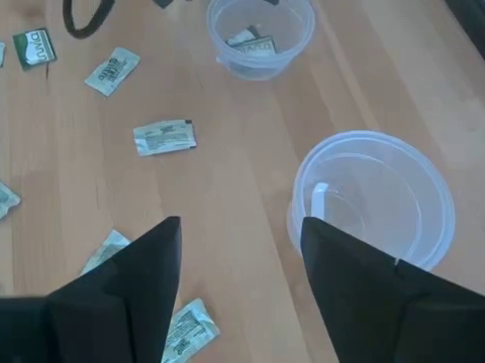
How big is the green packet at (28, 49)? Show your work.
Actual size ≈ 4.0 cm
Opposite edges: (17, 53), (50, 42)
Size in pixels = √((50 - 17)² + (53 - 42)²) = 35 px
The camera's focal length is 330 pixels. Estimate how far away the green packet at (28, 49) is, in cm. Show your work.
Depth = focal length × actual size / size in pixels = 330 × 4.0 / 35 = 37.7 cm
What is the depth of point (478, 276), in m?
0.283
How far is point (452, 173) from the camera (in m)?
0.317
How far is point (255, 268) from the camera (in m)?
0.289
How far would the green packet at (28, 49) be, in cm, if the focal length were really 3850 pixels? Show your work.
Depth = focal length × actual size / size in pixels = 3850 × 4.0 / 35 = 440.0 cm
